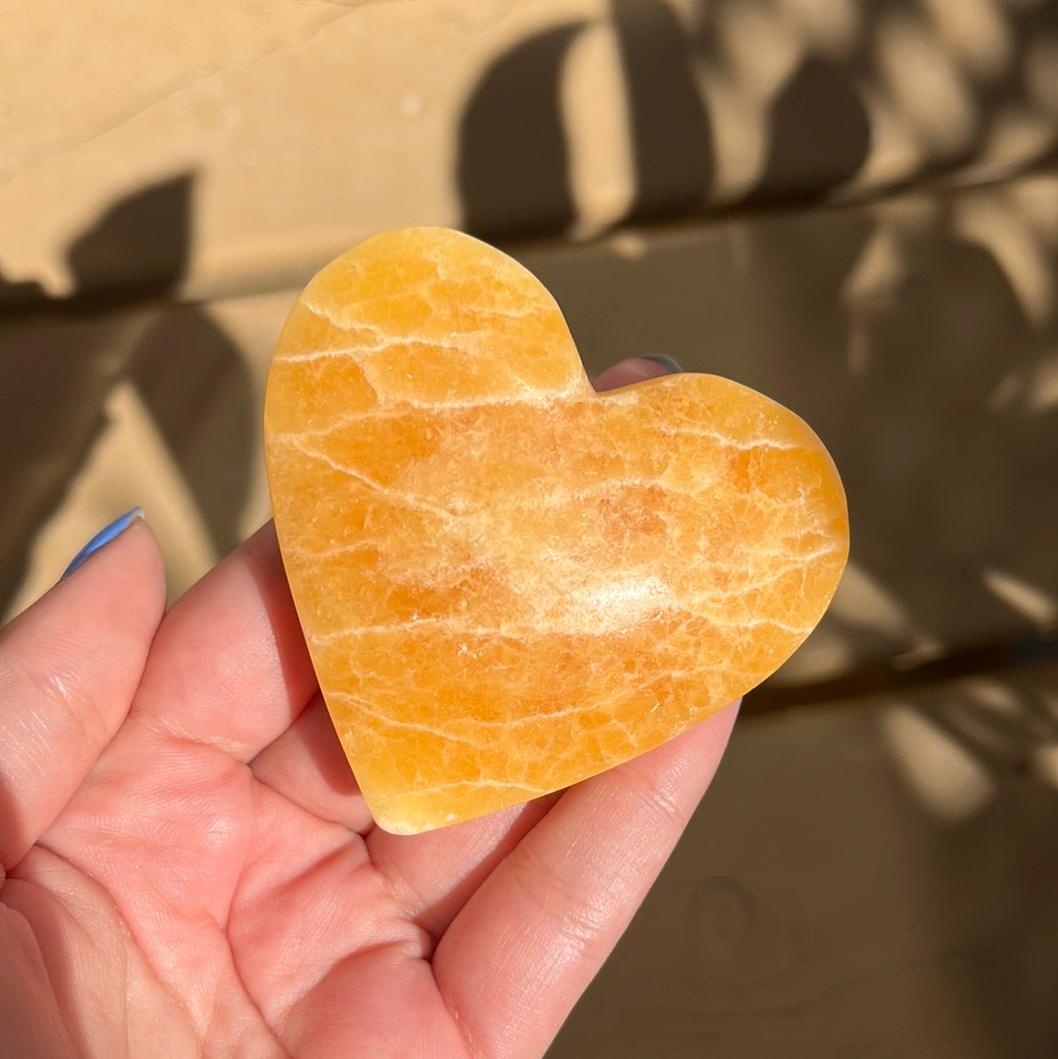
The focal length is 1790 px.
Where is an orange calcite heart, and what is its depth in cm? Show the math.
Position in the image: (523, 534)
Edges: (277, 352), (744, 691)
Size in the image = √((744 - 277)² + (691 - 352)²) = 577 px
Real size ≈ 6.8 cm
Depth = focal length · real size / size in the image = 1790 · 6.8 / 577 = 21.1 cm
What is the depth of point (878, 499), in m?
0.265
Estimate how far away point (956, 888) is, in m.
0.256
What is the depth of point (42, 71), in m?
0.260
